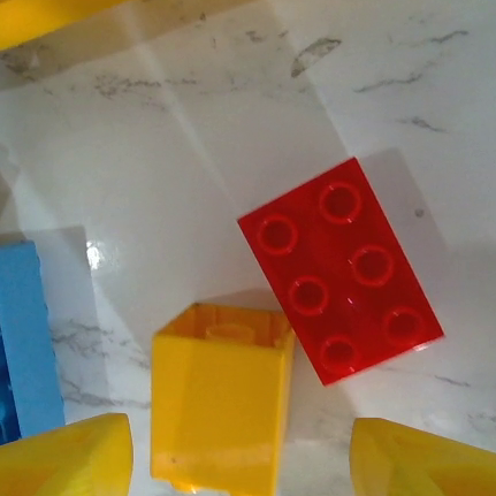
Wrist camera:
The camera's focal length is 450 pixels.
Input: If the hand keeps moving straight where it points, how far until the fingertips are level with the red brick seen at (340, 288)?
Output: 2.5 cm
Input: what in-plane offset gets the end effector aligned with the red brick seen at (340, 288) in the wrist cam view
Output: right by 2.3 cm; up by 2.2 cm
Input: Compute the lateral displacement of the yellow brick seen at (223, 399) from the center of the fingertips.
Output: left by 0.4 cm
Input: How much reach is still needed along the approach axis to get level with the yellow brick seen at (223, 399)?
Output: 1.3 cm
